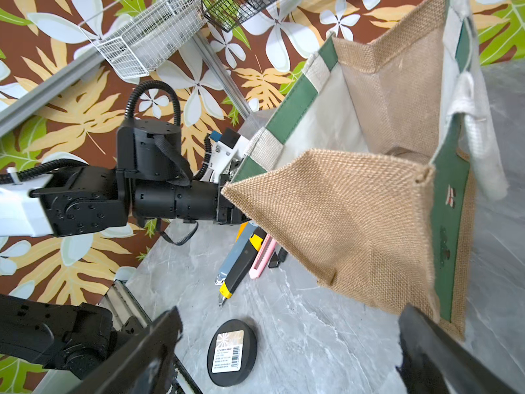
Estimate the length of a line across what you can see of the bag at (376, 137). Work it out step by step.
True span ~ 21.1 cm
Edge pixels: (281, 103), (506, 185)
Span in pixels = sqrt((506 - 281)**2 + (185 - 103)**2) = 239 px
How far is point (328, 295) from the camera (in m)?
0.336
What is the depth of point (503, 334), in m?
0.227
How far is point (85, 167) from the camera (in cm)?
29.4
